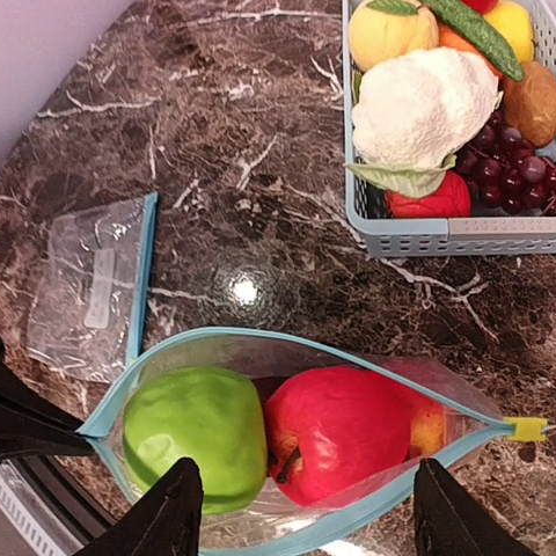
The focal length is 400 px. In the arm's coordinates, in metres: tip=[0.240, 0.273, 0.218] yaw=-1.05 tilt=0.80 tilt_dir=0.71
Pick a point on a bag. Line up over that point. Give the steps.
Bag: pixel (336, 514)
Going straight down, the gripper lands at: (342, 452)
Error right in the picture ~ 0.001 m
Error up in the picture ~ -0.022 m
Picture right, in the arm's axes = (cos(yaw), sin(yaw)) = (cos(-1.05), sin(-1.05)) = (0.498, -0.867)
Picture up, in the arm's axes = (-sin(yaw), cos(yaw)) = (0.867, 0.498)
Move = error right * picture right + error up * picture up = 0.001 * (0.498, -0.867) + (-0.022) * (0.867, 0.498) = (-0.019, -0.012) m
New position = tip + move = (0.240, 0.273) + (-0.019, -0.012) = (0.221, 0.261) m
Length of the move = sqrt((-0.019)**2 + (-0.012)**2) = 0.022 m
Already lined up (within 0.02 m)? 0.022 >= 0.02, so no
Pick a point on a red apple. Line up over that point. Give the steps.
Red apple: pixel (336, 423)
Going straight down, the gripper lands at: (342, 452)
Error right in the picture ~ -0.003 m
Error up in the picture ~ 0.013 m
Picture right, in the arm's axes = (cos(yaw), sin(yaw)) = (cos(-1.05), sin(-1.05)) = (0.498, -0.867)
Picture up, in the arm's axes = (-sin(yaw), cos(yaw)) = (0.867, 0.498)
Move = error right * picture right + error up * picture up = -0.003 * (0.498, -0.867) + 0.013 * (0.867, 0.498) = (0.010, 0.009) m
New position = tip + move = (0.240, 0.273) + (0.010, 0.009) = (0.250, 0.282) m
Length of the move = sqrt(0.010**2 + 0.009**2) = 0.013 m
Already lined up (within 0.02 m)? 0.013 < 0.02, so yes
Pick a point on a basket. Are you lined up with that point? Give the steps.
Basket: pixel (458, 232)
Going straight down, the gripper lands at: (342, 452)
Error right in the picture ~ 0.071 m
Error up in the picture ~ 0.122 m
Picture right, in the arm's axes = (cos(yaw), sin(yaw)) = (cos(-1.05), sin(-1.05)) = (0.498, -0.867)
Picture up, in the arm's axes = (-sin(yaw), cos(yaw)) = (0.867, 0.498)
Move = error right * picture right + error up * picture up = 0.071 * (0.498, -0.867) + 0.122 * (0.867, 0.498) = (0.141, -0.001) m
New position = tip + move = (0.240, 0.273) + (0.141, -0.001) = (0.381, 0.272) m
Length of the move = sqrt(0.141**2 + (-0.001)**2) = 0.141 m
Lined up (within 0.02 m)? 0.141 >= 0.02, so no
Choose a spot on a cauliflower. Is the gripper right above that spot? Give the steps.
Cauliflower: pixel (426, 101)
Going straight down, the gripper lands at: (342, 452)
Error right in the picture ~ 0.058 m
Error up in the picture ~ 0.183 m
Picture right, in the arm's axes = (cos(yaw), sin(yaw)) = (cos(-1.05), sin(-1.05)) = (0.498, -0.867)
Picture up, in the arm's axes = (-sin(yaw), cos(yaw)) = (0.867, 0.498)
Move = error right * picture right + error up * picture up = 0.058 * (0.498, -0.867) + 0.183 * (0.867, 0.498) = (0.188, 0.041) m
New position = tip + move = (0.240, 0.273) + (0.188, 0.041) = (0.428, 0.314) m
Length of the move = sqrt(0.188**2 + 0.041**2) = 0.192 m
Lined up (within 0.02 m)? 0.192 >= 0.02, so no
